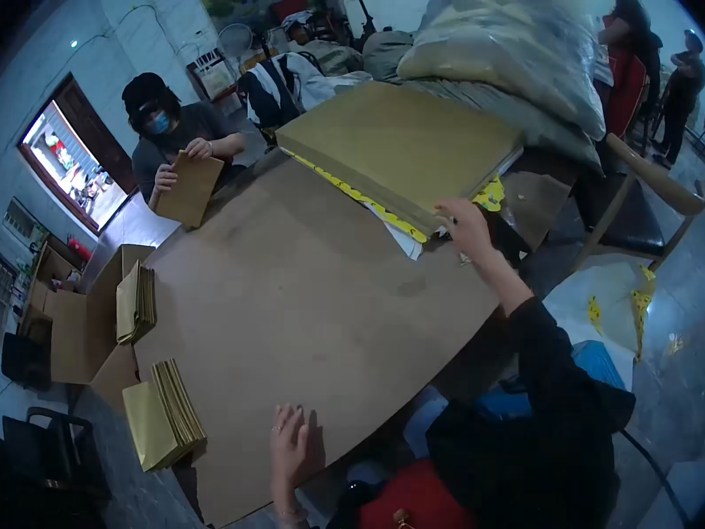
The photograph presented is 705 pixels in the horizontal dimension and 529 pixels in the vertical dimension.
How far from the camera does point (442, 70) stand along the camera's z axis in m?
0.747

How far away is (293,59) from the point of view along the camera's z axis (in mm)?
1020

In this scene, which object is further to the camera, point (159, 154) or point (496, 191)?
point (159, 154)

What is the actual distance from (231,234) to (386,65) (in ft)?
4.250

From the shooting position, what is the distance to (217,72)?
2044 millimetres

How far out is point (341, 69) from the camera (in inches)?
48.48

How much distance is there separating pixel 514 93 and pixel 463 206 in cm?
60.3

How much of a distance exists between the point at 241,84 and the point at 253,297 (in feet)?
3.393

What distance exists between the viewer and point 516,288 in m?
0.371

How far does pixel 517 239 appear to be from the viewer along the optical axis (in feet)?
1.855

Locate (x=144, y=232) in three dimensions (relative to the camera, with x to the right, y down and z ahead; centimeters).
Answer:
(-191.1, -30.1, 192.4)

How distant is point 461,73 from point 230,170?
98.0cm

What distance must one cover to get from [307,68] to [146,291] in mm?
1215

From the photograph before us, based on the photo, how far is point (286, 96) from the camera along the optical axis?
3.521 feet

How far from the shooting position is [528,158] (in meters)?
0.669

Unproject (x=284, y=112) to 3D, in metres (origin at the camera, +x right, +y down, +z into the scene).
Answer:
(-0.323, -0.717, 1.101)

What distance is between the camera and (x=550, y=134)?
23.69 inches

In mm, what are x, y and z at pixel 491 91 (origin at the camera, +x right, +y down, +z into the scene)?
(455, -580, 676)

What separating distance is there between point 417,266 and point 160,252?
0.915m
